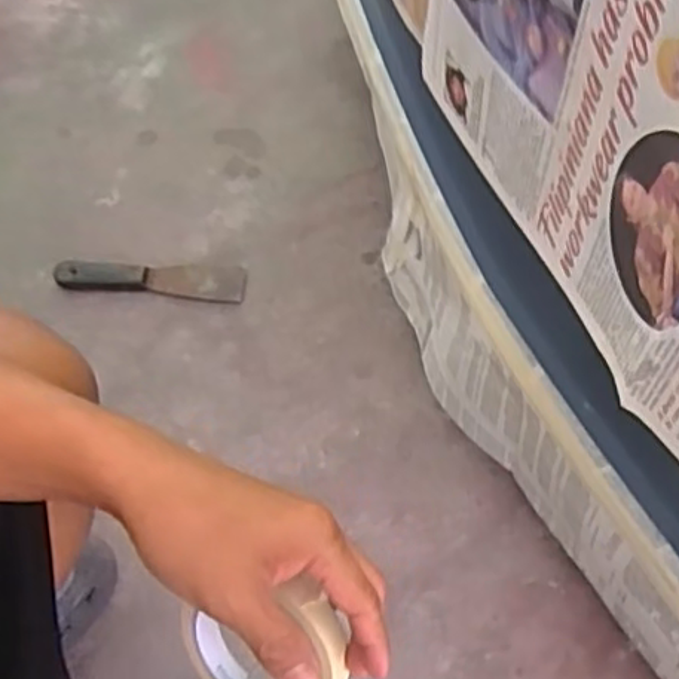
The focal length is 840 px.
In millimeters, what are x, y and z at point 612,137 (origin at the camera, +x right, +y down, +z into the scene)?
(125, -91, 391)

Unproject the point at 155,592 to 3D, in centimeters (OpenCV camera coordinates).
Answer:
(-16.7, 23.3, 77.6)

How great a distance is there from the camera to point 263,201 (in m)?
1.04

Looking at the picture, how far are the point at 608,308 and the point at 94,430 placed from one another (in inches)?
9.79

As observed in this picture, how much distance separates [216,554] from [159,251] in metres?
0.69

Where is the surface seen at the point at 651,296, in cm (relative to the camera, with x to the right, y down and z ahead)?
(14.5, -2.1, 38.2)

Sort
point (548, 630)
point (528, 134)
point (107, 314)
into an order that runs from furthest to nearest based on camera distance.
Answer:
point (107, 314) → point (548, 630) → point (528, 134)

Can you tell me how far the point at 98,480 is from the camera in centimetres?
38.3

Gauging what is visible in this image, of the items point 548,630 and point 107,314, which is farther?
point 107,314

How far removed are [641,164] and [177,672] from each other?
584 millimetres

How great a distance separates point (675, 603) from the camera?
0.53m

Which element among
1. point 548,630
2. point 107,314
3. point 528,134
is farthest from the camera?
point 107,314

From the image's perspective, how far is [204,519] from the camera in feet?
1.23

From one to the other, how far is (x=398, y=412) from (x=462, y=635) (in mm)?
244

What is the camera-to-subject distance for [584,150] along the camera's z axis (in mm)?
415

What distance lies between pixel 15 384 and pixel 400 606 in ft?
1.47

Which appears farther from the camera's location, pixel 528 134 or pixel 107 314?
pixel 107 314

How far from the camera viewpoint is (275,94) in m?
1.14

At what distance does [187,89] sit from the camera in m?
1.15

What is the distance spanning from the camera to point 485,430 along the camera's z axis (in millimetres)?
754

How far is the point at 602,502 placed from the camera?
0.58m

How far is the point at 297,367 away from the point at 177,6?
0.60m
